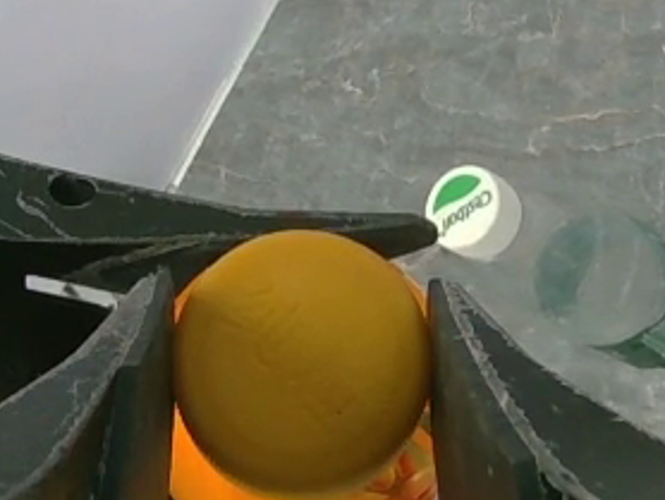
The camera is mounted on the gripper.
lens-to-point at [125, 264] distance ... 0.201 m
3D distance between the point at [37, 338] and the point at [27, 168] ... 0.038 m
the point at [27, 168]-the point at [60, 484] closer to camera ... the point at [60, 484]
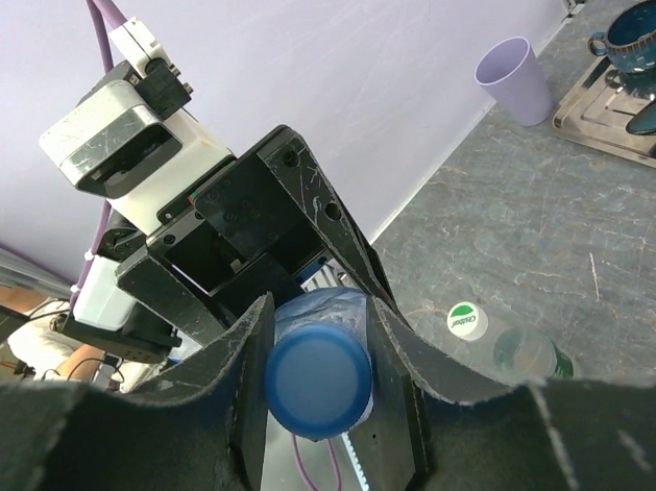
lens-to-point at [68, 249] distance ... 0.731 m
3D distance between the point at [547, 77] and the point at [163, 260] ... 0.756 m
the point at [432, 303]-the point at [301, 402] closer to camera ... the point at [301, 402]
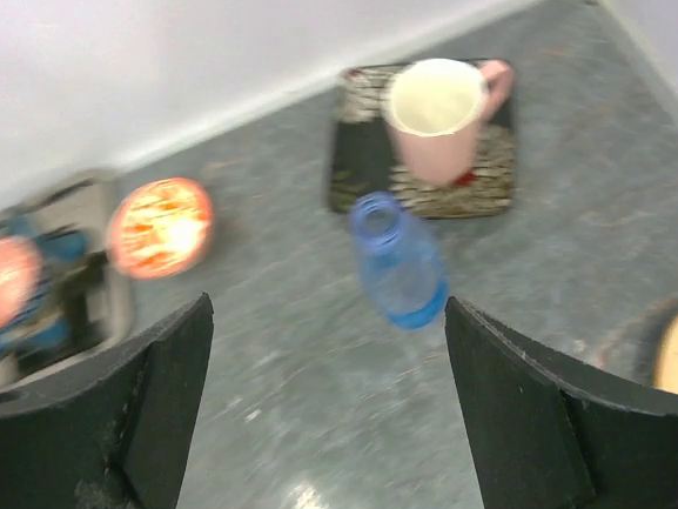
lens-to-point at [400, 218] distance ... 0.258 m
3D distance between the point at [657, 249] and the point at [152, 136] ... 0.590 m
the point at [152, 136]-the point at [529, 122] closer to camera ... the point at [529, 122]
